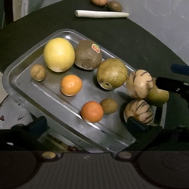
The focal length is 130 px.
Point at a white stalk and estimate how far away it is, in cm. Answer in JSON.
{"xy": [101, 14], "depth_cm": 38.5}
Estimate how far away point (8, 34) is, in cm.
26.0
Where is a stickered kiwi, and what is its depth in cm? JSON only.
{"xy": [87, 54], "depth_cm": 23.2}
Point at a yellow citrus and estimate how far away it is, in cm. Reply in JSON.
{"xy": [58, 54], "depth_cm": 20.3}
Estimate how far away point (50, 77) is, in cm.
23.8
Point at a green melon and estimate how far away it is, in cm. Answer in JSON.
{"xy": [112, 73], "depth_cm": 21.9}
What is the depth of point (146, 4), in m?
0.403
